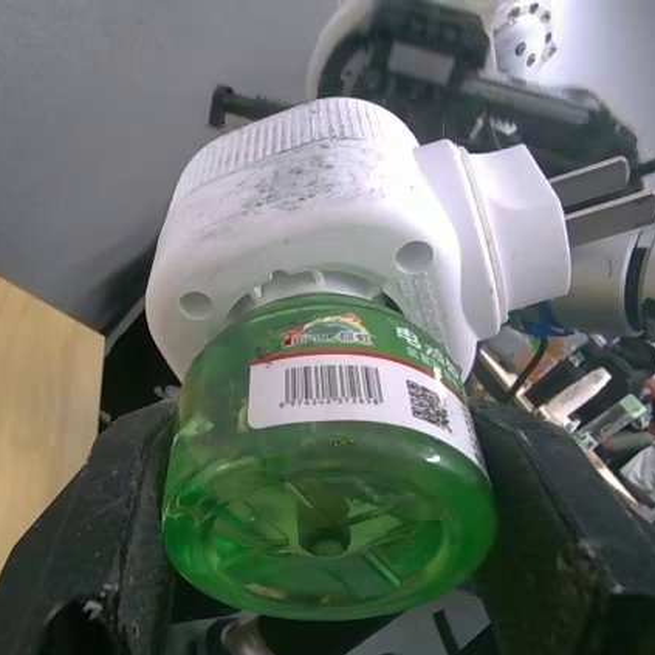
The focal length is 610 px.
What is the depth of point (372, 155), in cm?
10.4
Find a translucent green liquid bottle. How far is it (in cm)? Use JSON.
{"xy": [330, 496], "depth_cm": 7.2}
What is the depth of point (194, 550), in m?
0.08
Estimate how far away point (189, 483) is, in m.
0.07
